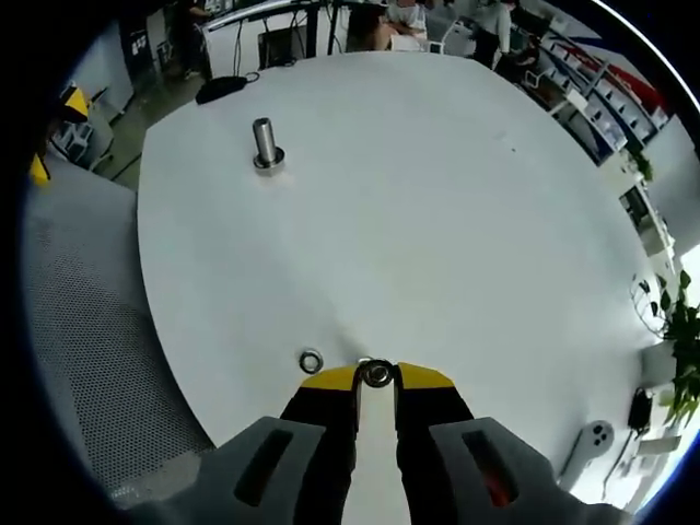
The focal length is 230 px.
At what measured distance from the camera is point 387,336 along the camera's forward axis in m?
0.187

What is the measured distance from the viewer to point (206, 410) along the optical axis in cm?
13.6

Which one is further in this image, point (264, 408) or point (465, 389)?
point (465, 389)

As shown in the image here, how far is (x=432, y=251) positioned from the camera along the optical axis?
224 millimetres

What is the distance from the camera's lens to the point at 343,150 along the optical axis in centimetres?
26.1

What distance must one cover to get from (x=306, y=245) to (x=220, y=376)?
0.145 m

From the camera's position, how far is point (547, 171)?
339mm

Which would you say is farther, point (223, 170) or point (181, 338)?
point (223, 170)

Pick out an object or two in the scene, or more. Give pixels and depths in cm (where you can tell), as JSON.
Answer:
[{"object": "metal ring washer", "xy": [375, 374]}, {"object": "smooth white bench", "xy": [439, 197], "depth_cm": 25.2}]

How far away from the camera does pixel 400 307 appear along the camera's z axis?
19.8 cm

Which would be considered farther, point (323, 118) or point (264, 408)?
point (323, 118)

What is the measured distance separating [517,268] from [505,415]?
0.168 meters

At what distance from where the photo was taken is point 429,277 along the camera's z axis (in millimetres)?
213

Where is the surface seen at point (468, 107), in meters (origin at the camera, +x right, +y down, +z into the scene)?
(0.216, -0.328, 0.372)

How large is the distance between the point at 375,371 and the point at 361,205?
6.57 inches

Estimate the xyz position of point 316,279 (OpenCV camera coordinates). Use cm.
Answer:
(-4.3, 1.4, 19.8)

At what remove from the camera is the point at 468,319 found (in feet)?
0.663

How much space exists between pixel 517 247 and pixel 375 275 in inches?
7.39
